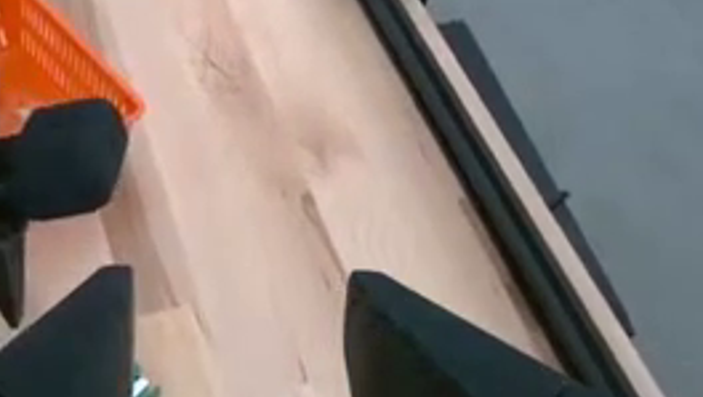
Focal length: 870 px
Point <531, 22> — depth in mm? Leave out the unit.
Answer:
1955
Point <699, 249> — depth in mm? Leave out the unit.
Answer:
1690
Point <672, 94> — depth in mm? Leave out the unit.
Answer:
1900
